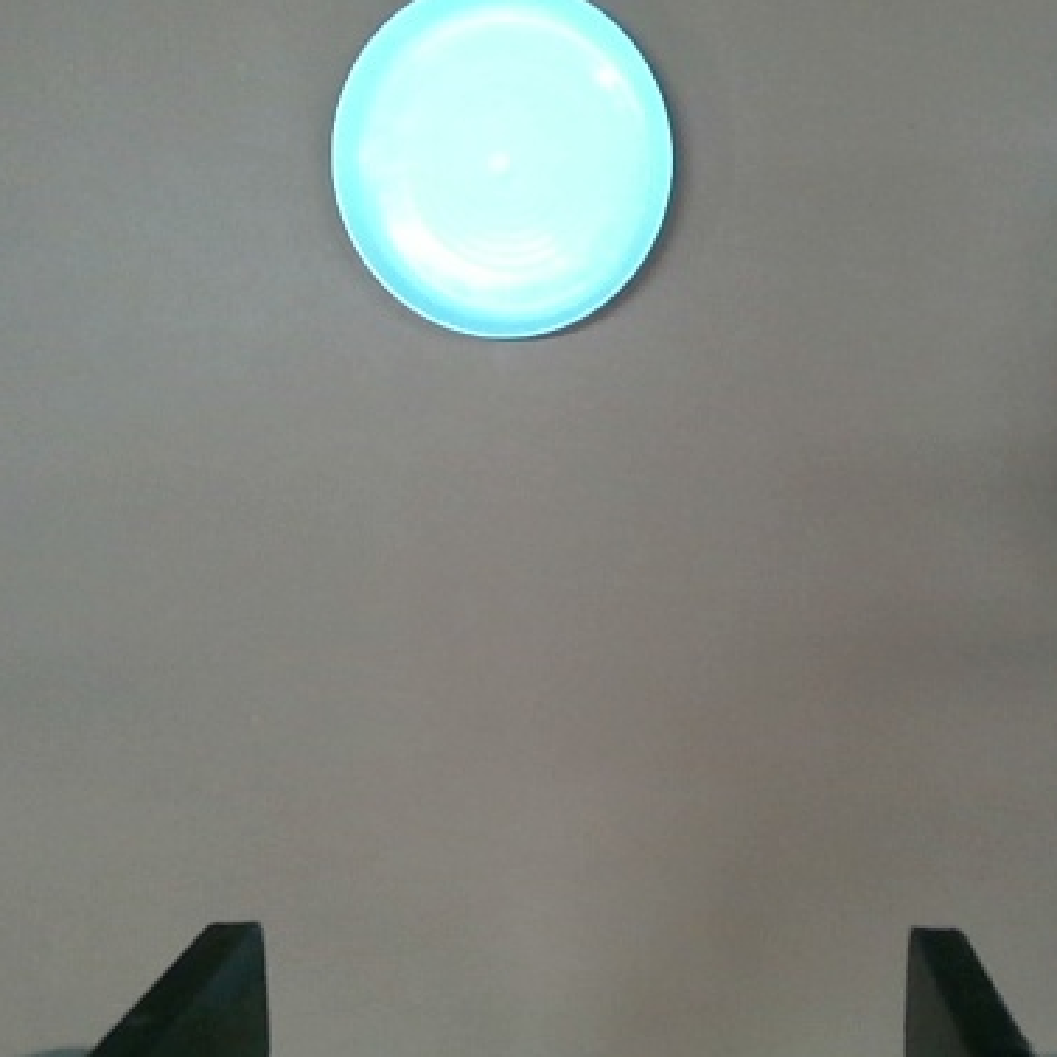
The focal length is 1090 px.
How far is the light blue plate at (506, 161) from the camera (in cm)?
59.5
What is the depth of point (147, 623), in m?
0.67
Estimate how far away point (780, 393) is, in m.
0.62
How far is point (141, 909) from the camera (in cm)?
71.0
